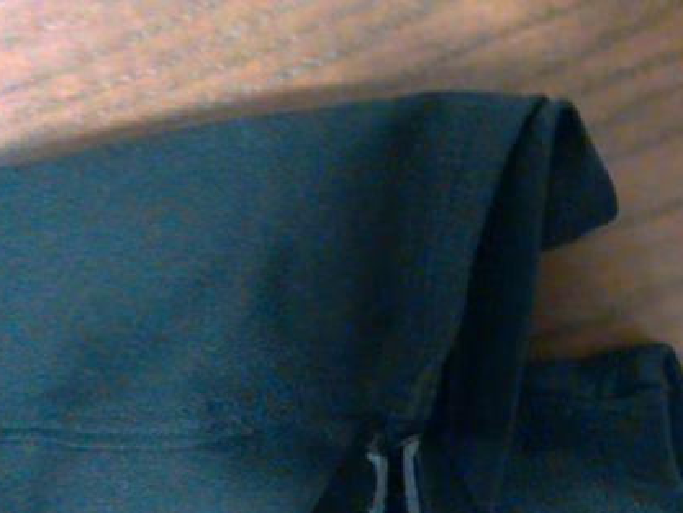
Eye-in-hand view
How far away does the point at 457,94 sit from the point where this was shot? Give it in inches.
4.0 in
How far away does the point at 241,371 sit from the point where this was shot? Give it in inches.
4.5 in
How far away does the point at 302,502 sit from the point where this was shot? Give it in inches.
4.3 in
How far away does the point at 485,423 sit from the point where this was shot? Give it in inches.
3.8 in
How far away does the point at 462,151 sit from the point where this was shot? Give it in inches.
4.0 in
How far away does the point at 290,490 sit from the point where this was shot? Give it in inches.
4.3 in
